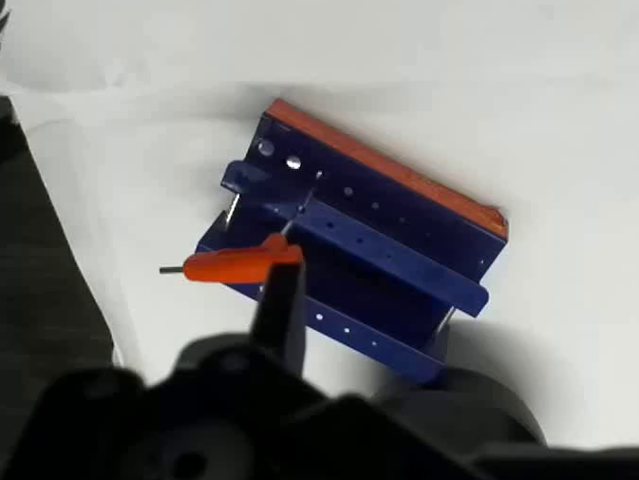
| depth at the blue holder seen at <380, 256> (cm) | 45.5 |
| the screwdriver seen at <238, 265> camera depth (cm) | 43.4 |
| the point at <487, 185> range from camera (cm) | 48.6 |
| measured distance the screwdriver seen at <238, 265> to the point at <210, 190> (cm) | 11.6 |
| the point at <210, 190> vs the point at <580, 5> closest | point at <580, 5> |
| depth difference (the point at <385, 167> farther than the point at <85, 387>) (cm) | 36.0 |
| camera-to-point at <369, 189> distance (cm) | 46.6 |
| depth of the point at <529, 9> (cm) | 42.0 |
